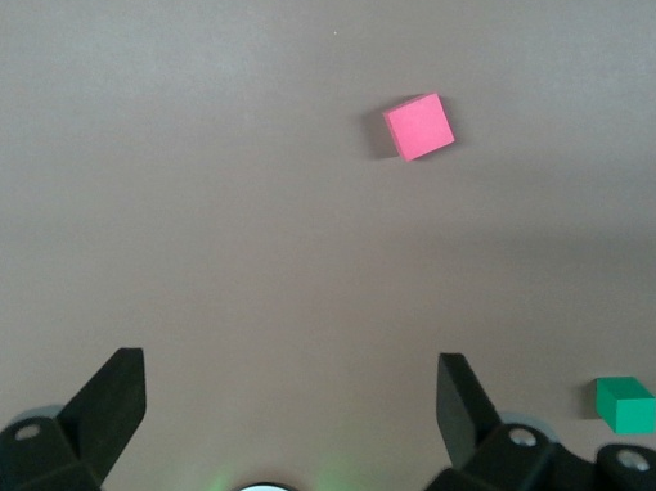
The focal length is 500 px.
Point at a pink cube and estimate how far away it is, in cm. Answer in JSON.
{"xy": [417, 122], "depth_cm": 56.2}
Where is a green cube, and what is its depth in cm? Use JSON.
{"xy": [625, 405], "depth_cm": 61.4}
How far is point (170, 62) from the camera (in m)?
0.607
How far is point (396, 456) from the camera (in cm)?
68.8
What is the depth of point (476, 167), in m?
0.618
